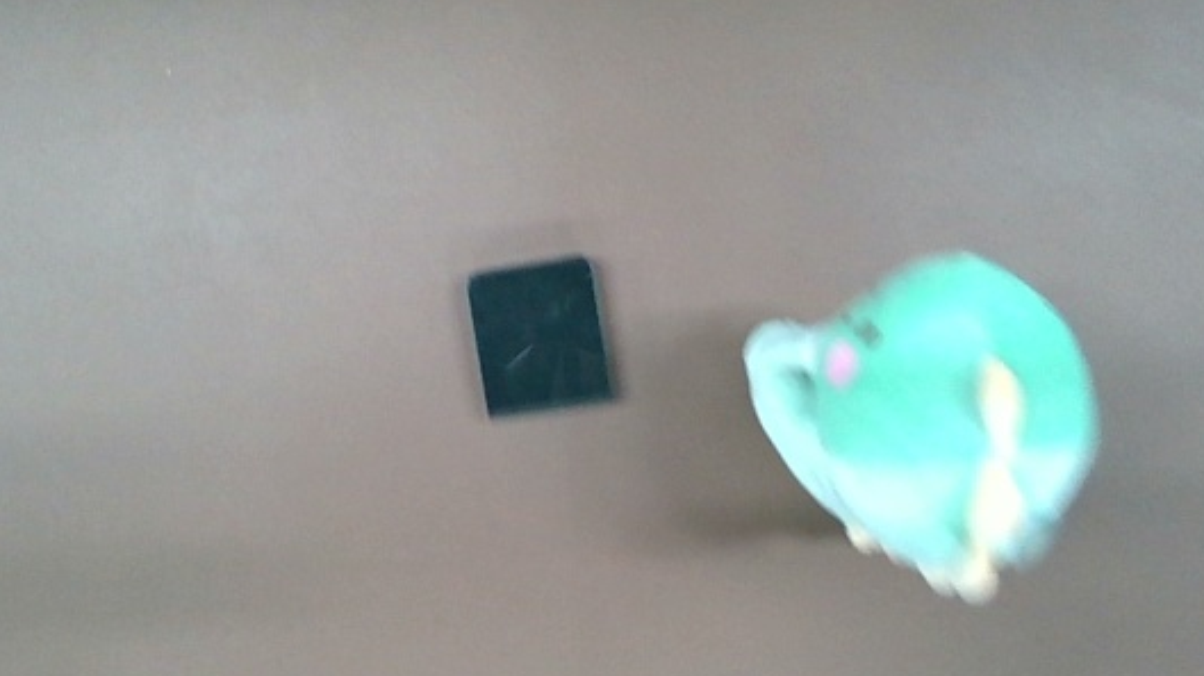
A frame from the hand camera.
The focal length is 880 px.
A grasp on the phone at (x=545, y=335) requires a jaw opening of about 2.9 inches.
